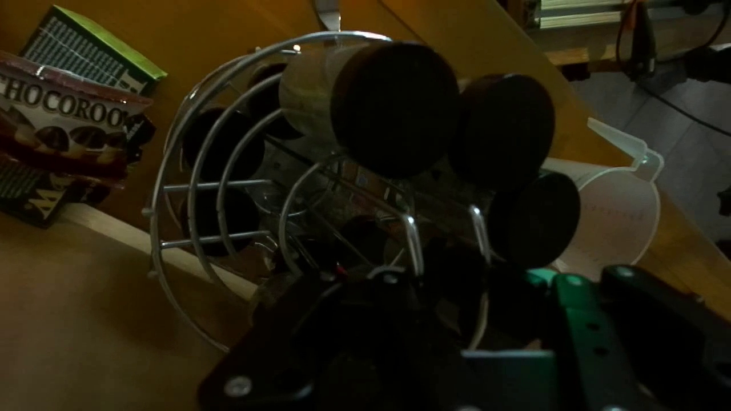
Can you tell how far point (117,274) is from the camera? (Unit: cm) 31.5 cm
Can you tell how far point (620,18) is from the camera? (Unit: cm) 59.7 cm
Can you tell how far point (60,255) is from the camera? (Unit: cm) 29.3 cm
